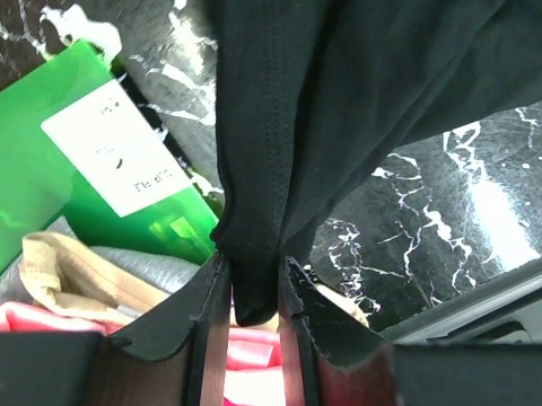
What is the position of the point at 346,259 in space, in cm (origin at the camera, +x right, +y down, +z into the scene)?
(5.3, 4.0, 31.1)

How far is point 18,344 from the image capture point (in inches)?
1.29

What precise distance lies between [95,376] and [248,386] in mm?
230

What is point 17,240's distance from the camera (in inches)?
10.99

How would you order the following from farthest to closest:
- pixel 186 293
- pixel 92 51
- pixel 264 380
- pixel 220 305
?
pixel 264 380 → pixel 92 51 → pixel 220 305 → pixel 186 293

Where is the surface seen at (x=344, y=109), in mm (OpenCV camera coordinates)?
(33, -42, 200)

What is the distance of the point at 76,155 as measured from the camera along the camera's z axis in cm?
24.6

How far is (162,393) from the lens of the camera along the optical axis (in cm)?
5.6

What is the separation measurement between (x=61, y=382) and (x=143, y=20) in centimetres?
22.0

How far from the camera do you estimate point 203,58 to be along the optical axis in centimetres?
23.3

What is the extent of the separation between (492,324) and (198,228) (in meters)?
0.254

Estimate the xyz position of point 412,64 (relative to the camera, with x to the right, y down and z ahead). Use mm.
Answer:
(71, -70, 224)

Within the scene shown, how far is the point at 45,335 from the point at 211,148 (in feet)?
0.757

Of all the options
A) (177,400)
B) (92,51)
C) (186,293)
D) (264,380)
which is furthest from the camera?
(264,380)

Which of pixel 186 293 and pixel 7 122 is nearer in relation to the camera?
pixel 186 293

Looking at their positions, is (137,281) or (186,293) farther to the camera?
(137,281)

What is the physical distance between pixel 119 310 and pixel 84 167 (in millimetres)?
86

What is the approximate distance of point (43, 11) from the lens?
8.49 inches

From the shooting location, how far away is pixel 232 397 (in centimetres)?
25.5

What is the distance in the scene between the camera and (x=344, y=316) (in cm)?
9.2

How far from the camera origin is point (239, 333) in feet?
0.846

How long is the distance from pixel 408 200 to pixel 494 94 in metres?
0.080

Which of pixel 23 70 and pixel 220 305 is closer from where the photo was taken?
pixel 220 305
